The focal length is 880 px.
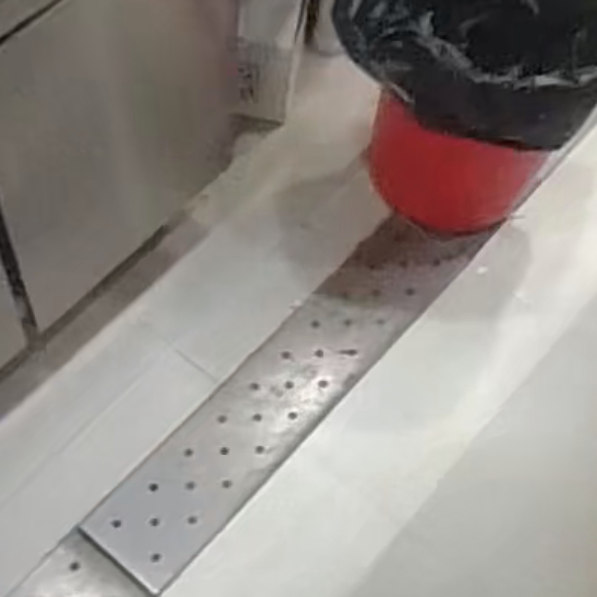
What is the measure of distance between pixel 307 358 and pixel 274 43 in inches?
28.67

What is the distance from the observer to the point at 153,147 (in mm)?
2310

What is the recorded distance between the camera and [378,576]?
164.7 cm

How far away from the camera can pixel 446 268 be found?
1934mm

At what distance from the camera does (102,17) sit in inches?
83.18

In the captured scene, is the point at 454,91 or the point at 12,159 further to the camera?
the point at 12,159

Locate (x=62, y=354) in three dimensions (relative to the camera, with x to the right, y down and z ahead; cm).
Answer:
(-47.5, 11.3, 174.2)

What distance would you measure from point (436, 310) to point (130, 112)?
92.5 cm

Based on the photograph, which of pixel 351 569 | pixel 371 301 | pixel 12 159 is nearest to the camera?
pixel 351 569

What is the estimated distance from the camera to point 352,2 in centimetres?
161.9

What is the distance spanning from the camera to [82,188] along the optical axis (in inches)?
94.56

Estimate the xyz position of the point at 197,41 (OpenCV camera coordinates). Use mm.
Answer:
(-236, -580, 2105)

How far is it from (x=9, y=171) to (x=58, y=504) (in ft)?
3.64

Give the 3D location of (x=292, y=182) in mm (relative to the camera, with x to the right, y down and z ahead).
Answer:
(-17, -261, 2082)

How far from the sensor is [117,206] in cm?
241.2

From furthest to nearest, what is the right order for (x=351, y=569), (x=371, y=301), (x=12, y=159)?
1. (x=12, y=159)
2. (x=371, y=301)
3. (x=351, y=569)

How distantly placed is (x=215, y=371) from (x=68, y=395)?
11.75 inches

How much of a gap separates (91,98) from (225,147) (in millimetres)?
362

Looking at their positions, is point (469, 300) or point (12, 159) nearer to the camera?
point (469, 300)

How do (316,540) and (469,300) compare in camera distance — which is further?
(469,300)

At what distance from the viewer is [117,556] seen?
1.55 metres

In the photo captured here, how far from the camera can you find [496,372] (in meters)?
1.87

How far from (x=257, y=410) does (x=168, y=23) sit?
93.5 cm
